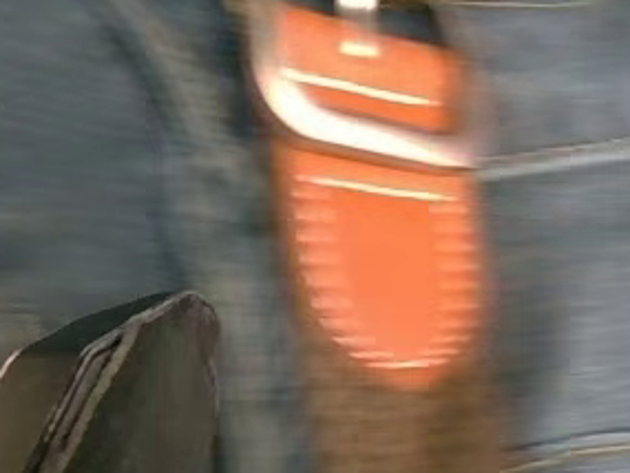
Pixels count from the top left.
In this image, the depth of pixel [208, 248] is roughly 13 centimetres.
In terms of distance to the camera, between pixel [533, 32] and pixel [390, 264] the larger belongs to pixel [533, 32].
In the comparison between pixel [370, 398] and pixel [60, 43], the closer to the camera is pixel [370, 398].
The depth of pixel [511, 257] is 15 centimetres.
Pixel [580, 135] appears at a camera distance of 16 centimetres.
